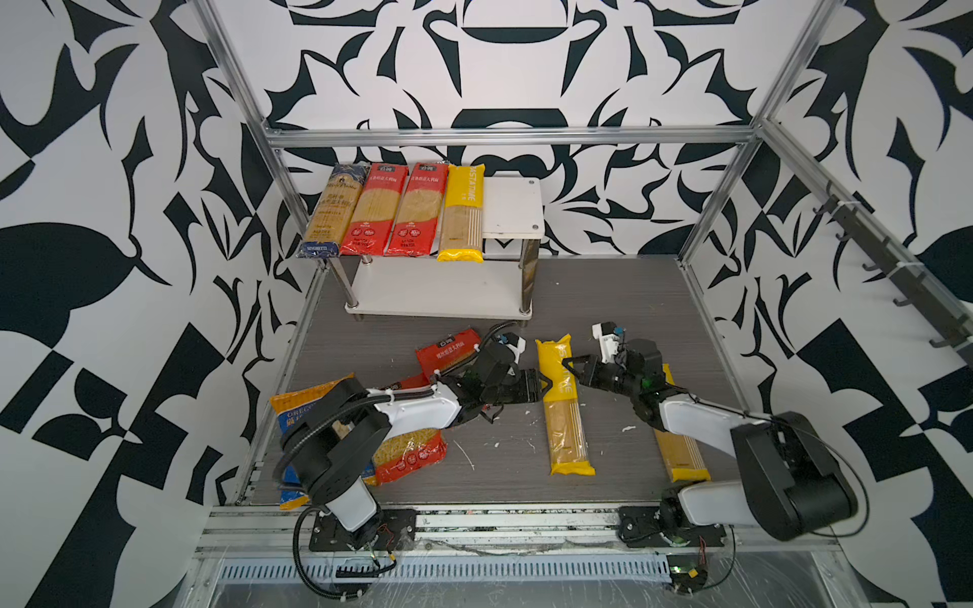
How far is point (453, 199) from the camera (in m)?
0.85
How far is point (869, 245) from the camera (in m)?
0.66
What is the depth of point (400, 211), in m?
0.83
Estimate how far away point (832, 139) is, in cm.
75.9
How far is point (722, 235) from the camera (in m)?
1.10
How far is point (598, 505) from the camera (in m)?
0.79
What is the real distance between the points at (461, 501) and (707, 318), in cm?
87.7
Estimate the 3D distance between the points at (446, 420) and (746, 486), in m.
0.42
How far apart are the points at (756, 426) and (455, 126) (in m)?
0.86
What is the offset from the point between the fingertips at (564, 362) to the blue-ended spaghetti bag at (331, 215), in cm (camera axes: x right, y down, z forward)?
-50.5, -32.3, -9.7
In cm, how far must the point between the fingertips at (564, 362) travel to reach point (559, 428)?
14.7
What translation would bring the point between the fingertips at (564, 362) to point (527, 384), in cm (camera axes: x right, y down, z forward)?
-9.9, 2.1, -13.2
